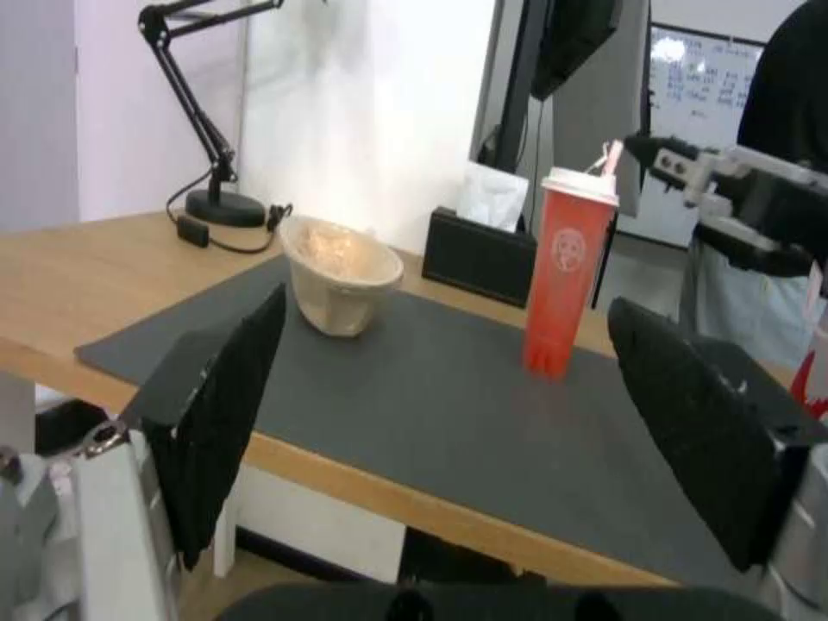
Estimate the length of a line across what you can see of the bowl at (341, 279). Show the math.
Actual span ≈ 12.8 cm
Endpoints: (279, 233), (377, 305)
Span in pixels = √((377 − 279)² + (305 − 233)²) = 122 px
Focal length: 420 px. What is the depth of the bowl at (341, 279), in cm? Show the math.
Depth = focal length × actual span ÷ span in pixels = 420 × 12.8 ÷ 122 = 44.1 cm
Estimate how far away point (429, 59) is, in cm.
87.9
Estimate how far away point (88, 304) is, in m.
0.419
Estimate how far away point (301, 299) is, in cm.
47.4
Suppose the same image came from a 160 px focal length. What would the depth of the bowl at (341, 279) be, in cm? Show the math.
Depth = focal length × actual span ÷ span in pixels = 160 × 12.8 ÷ 122 = 16.8 cm
